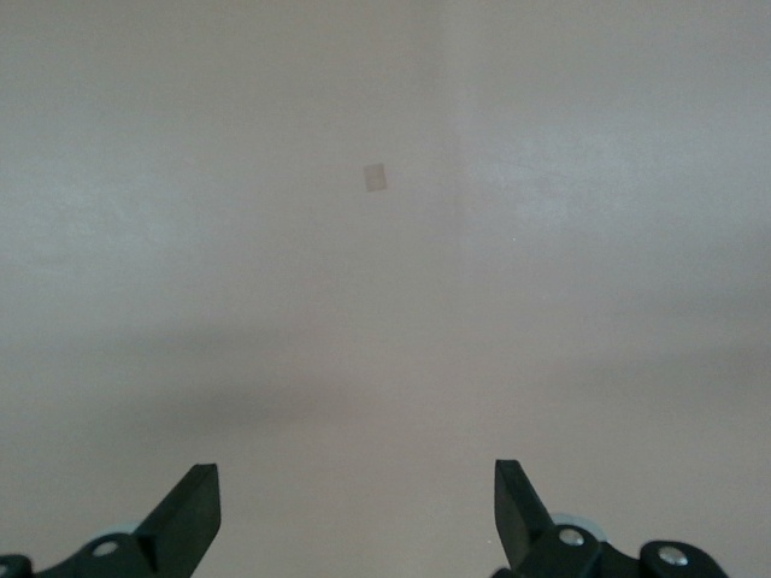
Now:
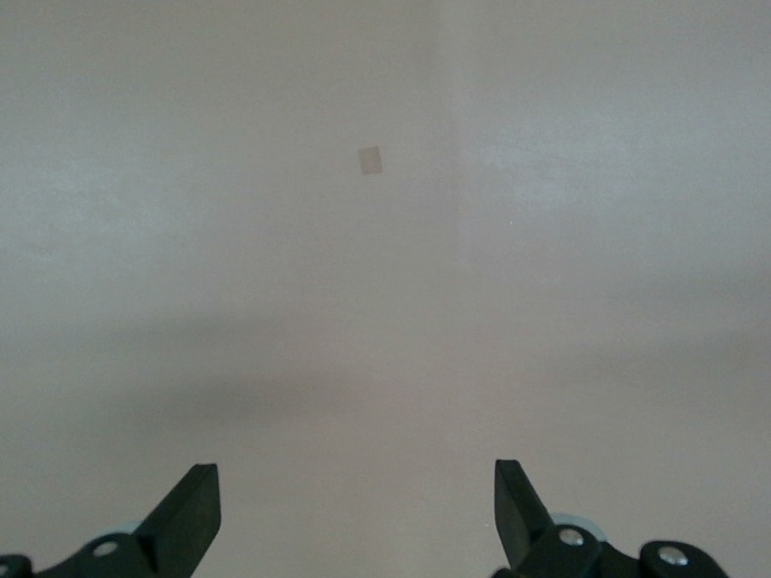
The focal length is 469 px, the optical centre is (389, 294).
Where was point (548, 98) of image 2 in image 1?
[550, 117]
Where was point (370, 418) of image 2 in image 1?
[373, 433]
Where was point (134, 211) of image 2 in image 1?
[142, 225]
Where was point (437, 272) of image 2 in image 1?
[441, 288]
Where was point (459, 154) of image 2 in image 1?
[463, 172]
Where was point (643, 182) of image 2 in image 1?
[644, 200]
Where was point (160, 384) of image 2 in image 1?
[164, 397]
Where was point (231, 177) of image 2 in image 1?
[238, 193]
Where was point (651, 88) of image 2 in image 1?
[651, 108]
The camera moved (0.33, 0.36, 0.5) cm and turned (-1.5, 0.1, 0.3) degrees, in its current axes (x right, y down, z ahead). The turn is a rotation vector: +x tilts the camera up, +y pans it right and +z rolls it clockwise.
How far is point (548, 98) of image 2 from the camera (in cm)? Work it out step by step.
Same point in image 1: (550, 117)
Lens distortion: small
With the camera's turn undone = (550, 117) rotated by (1.5, -0.1, -0.3) degrees = (550, 102)
Parallax in y = 102 - 98 = 4 px, too small to triangulate
Depth by eye: about 52.3 cm
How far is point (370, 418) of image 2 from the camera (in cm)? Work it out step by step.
Same point in image 1: (373, 433)
Lens distortion: small
With the camera's turn undone = (373, 433) rotated by (1.5, -0.1, -0.3) degrees = (373, 420)
Parallax in x = 373 - 370 = 3 px, too small to triangulate
Depth by eye: about 56.7 cm
